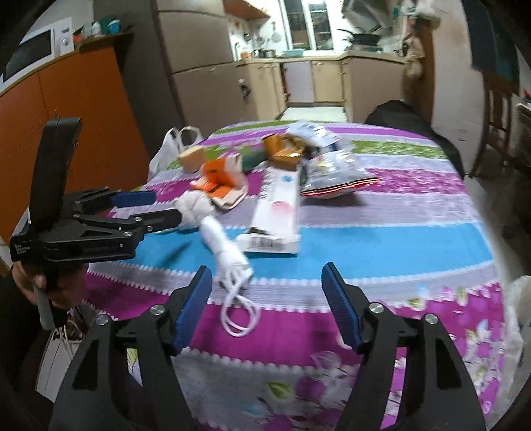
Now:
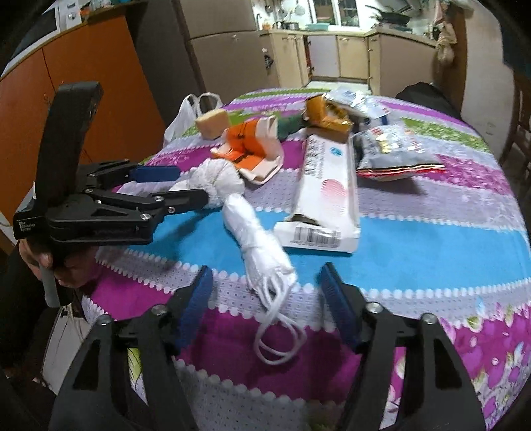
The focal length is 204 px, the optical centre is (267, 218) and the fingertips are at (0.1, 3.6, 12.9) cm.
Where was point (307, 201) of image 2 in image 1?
[259, 218]
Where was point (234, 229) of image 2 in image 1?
[208, 242]
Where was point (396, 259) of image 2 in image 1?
[334, 256]
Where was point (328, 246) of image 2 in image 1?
[275, 249]
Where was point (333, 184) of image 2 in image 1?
[281, 204]
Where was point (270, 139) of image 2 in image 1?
[236, 172]
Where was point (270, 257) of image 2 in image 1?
[232, 257]
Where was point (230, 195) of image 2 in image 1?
[205, 217]
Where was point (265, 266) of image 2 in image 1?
[228, 263]
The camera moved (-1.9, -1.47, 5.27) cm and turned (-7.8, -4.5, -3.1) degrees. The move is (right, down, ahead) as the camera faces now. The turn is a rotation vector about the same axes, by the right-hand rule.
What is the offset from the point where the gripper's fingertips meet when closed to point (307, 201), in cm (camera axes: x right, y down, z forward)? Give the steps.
In image 1: (259, 218)
Lens distortion: small
Without the rotation = (259, 218) rotated by (7.8, 4.5, 3.1) degrees = (276, 190)
Shift in x = 276 - 307 = -31 px
Pixels from centre = 276 - 267 = 9 px
Depth = (focal length · move right - pixels from centre · move ahead) / shift = (204 · (-1.9) - 9 · 5.27) / (-31) = (-387.6 - 47.43) / (-31) = -435.03 / (-31) = 14.0 cm
Right of the camera = (x - centre x) · depth / focal length = (307 - 267) · 14.0 / 204 = 2.7 cm
Down from the camera = (y - centre y) · depth / focal length = (201 - 218) · 14.0 / 204 = -1.2 cm
Offset = (right, down, depth) - fingertips = (2.7, -1.2, 14.0) - (0.1, 3.6, 12.9) = (2.6, -4.8, 1.1) cm
Between the fingers? no
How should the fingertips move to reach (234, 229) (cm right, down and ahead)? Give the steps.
In image 1: (208, 242)
Lens distortion: too large to triangulate
Depth ≈ 15.0 cm
Right of the camera = (x - centre x) · depth / focal length = (234 - 267) · 15.0 / 204 = -2.4 cm
Down from the camera = (y - centre y) · depth / focal length = (229 - 218) · 15.0 / 204 = 0.8 cm
Offset = (right, down, depth) - fingertips = (-2.4, 0.8, 15.0) - (0.1, 3.6, 12.9) = (-2.5, -2.8, 2.1) cm
Between the fingers? no
